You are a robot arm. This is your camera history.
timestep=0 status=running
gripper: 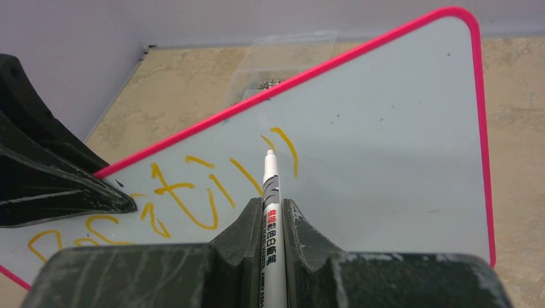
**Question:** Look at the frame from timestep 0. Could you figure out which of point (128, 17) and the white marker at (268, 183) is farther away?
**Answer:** point (128, 17)

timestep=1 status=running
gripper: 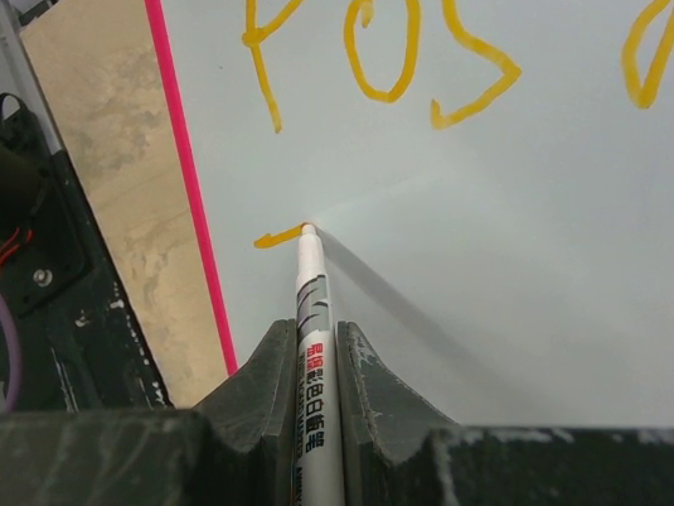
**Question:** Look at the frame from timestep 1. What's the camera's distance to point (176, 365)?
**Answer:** 35.0 centimeters

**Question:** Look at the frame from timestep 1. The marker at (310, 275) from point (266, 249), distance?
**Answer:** 3.5 centimeters

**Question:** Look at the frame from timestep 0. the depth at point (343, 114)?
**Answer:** 19.1 centimeters

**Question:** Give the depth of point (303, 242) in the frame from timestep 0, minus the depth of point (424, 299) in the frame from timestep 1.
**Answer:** -7.2 centimeters

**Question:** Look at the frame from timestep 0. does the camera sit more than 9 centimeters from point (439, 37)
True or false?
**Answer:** true

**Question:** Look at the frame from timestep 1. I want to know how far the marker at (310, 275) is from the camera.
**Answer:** 14.2 centimeters

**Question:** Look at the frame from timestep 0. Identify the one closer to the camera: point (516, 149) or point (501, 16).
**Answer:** point (516, 149)

